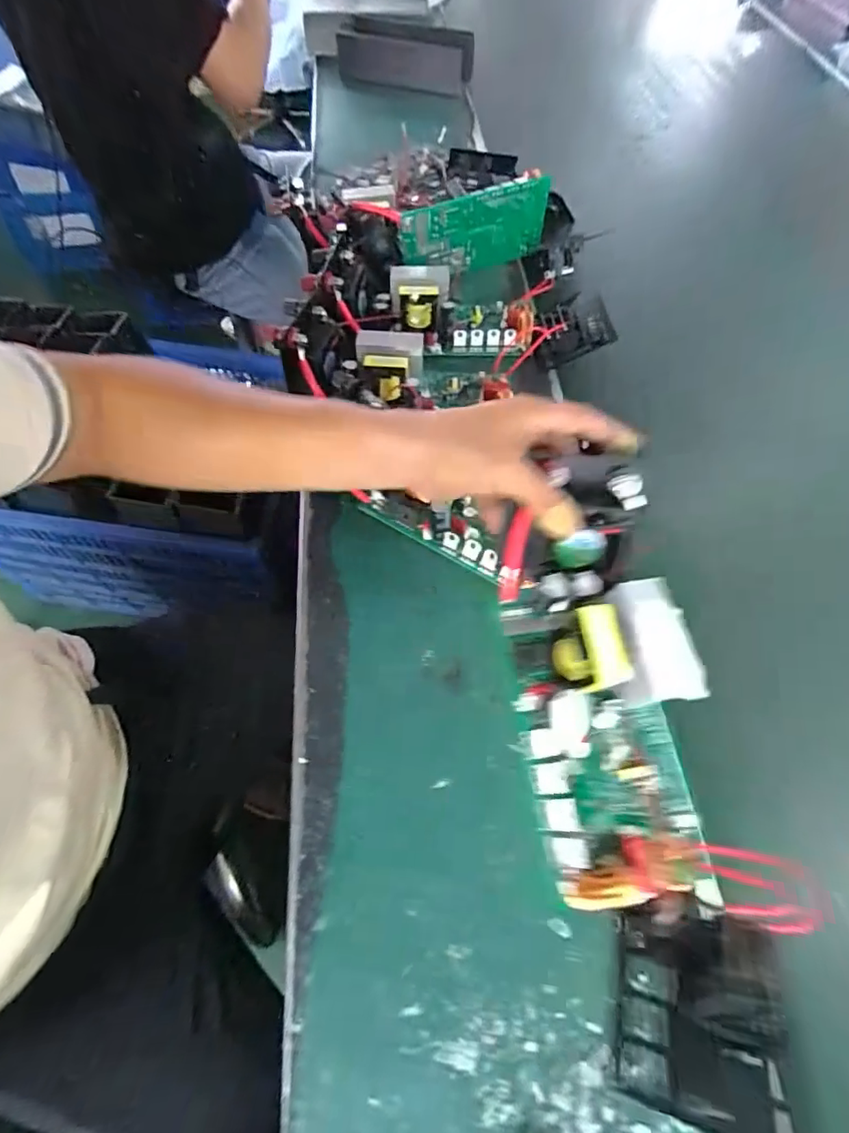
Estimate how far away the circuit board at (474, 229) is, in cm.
65.0
